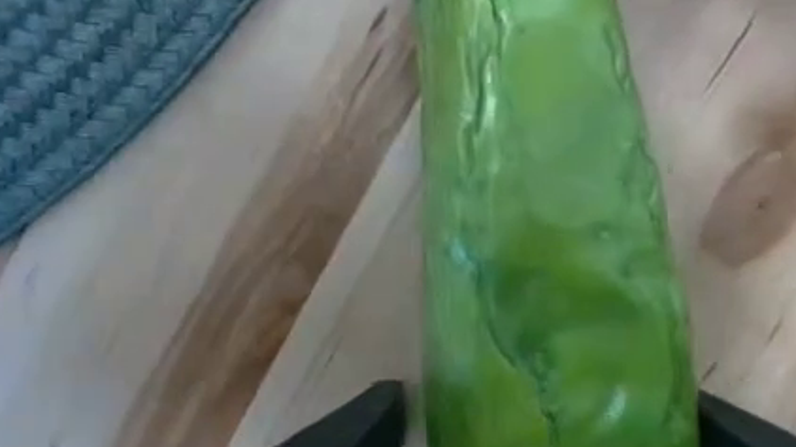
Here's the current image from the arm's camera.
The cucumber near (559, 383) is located 35 mm from the end effector's fingertips.
